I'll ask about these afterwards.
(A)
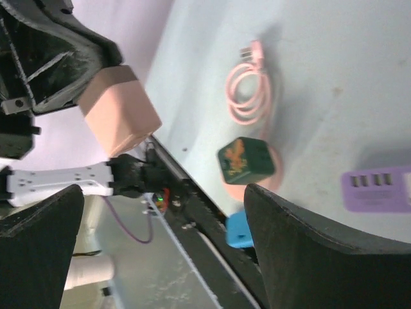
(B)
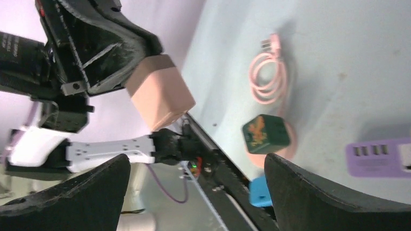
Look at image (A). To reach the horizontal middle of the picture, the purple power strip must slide left.
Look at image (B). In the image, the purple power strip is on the right.
